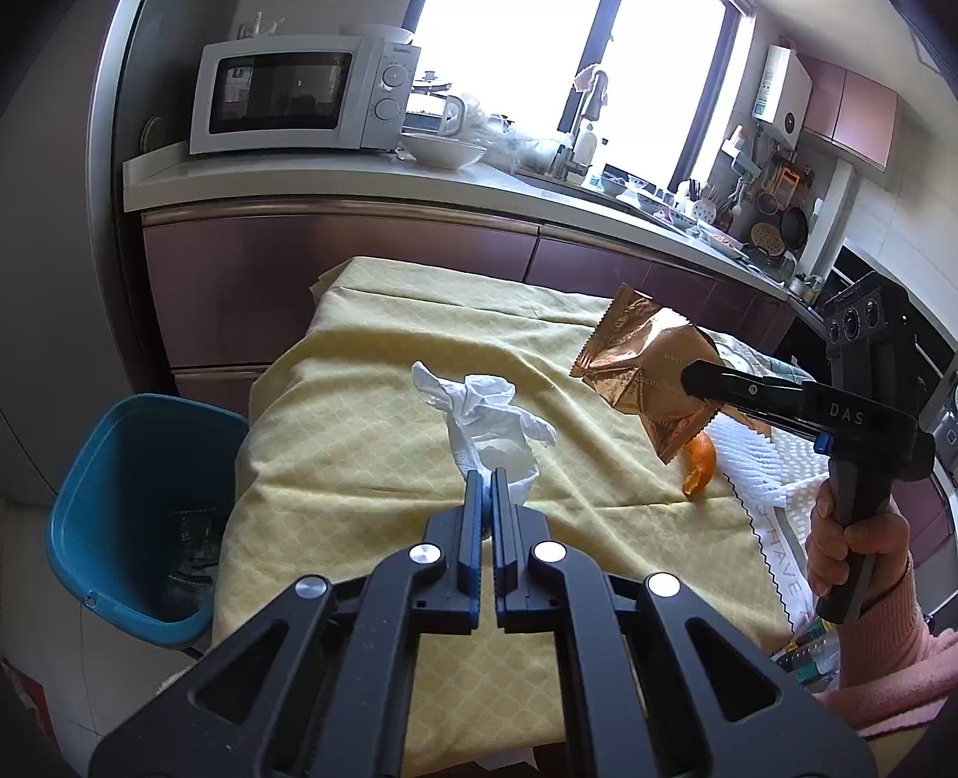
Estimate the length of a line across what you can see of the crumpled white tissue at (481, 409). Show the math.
Physical size ~ 4.1 cm
Edges: (454, 460), (500, 376)
Size in the image = sqrt((500 - 454)**2 + (460 - 376)**2) = 96 px
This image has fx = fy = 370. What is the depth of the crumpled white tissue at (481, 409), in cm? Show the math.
Distance = focal length * physical size / size in the image = 370 * 4.1 / 96 = 15.8 cm
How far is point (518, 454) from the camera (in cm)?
14.4
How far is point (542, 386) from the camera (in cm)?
29.4
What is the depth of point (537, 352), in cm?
34.3
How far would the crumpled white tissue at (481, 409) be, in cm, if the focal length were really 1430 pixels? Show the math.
Distance = focal length * physical size / size in the image = 1430 * 4.1 / 96 = 61.1 cm
